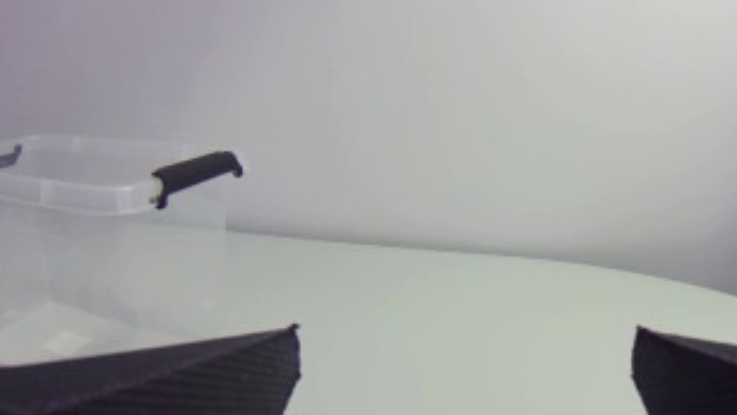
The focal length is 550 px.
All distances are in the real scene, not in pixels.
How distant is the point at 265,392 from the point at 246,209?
77.7cm

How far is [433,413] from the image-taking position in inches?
15.81

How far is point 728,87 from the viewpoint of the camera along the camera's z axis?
68.8cm

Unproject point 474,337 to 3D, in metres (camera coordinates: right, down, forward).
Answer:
(0.103, 0.130, 0.528)

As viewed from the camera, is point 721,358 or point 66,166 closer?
point 721,358

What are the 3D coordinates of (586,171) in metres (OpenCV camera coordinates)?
(0.319, -0.053, 0.756)

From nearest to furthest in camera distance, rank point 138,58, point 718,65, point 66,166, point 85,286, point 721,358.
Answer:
point 721,358 → point 85,286 → point 66,166 → point 718,65 → point 138,58

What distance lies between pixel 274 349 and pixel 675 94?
2.604 ft

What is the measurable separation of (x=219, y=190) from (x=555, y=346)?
1.152ft

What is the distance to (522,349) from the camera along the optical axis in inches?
19.90

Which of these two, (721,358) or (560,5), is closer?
(721,358)

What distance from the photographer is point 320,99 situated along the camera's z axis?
78.7 centimetres

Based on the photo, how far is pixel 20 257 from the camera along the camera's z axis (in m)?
0.347

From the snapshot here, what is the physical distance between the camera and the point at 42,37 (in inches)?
32.69

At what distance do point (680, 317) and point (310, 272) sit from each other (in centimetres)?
45.9

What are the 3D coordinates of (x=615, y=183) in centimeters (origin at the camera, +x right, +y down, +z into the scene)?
(36.6, -3.6, 75.4)

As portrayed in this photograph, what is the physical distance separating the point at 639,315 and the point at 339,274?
37.3 cm

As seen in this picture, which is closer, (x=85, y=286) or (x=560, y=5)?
(x=85, y=286)

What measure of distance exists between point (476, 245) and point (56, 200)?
0.623m

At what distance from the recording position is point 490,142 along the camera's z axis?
0.768 meters

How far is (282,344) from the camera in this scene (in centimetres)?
9.8

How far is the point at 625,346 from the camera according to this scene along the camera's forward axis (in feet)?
1.647

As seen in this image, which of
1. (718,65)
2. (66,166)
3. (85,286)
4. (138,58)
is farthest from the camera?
(138,58)
